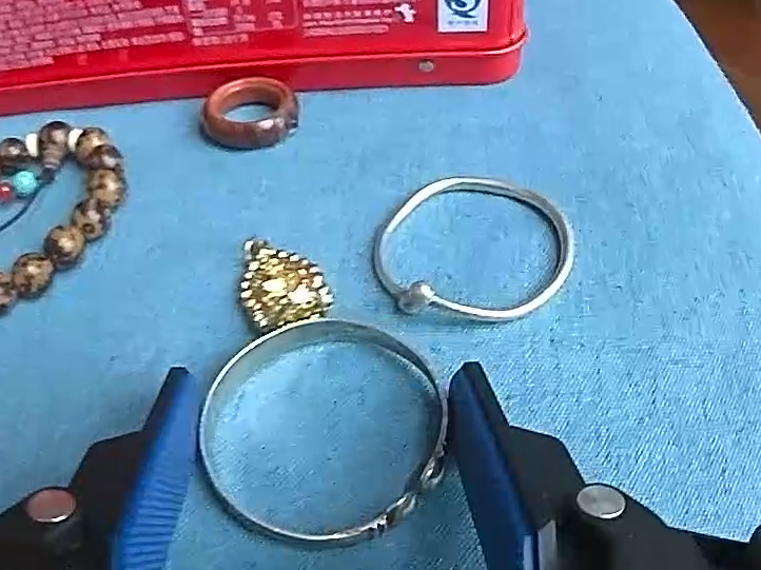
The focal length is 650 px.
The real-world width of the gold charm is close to 2cm.
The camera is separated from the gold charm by 15cm.
